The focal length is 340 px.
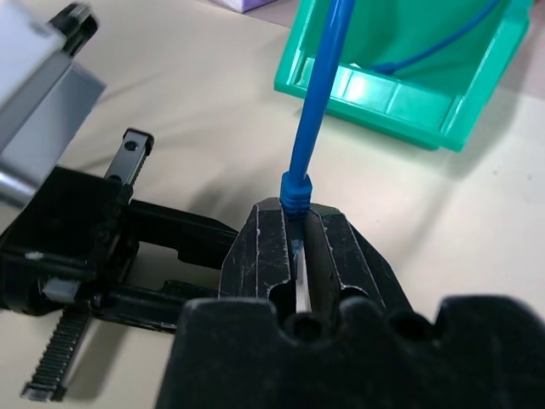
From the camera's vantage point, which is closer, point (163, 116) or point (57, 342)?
point (57, 342)

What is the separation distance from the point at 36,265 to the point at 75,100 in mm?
67

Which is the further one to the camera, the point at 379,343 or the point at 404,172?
the point at 404,172

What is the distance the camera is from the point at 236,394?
47 mm

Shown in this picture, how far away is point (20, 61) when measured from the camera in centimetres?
7.6

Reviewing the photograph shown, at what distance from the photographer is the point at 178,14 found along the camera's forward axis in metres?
0.336

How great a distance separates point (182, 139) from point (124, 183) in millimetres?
91

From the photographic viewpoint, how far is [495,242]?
0.174m

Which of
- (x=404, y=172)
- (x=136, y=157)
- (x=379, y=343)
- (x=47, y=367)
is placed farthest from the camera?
(x=404, y=172)

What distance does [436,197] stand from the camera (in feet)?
0.645

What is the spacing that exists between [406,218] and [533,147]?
0.109m

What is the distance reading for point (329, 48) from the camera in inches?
2.93

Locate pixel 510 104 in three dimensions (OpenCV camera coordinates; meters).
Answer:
(0.180, -0.074, 0.245)

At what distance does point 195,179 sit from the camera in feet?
0.685

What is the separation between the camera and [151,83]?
0.259 m

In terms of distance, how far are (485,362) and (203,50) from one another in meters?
0.301

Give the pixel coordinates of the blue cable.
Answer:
[320,95]

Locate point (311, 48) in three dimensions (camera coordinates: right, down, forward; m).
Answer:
(0.029, -0.101, 0.217)
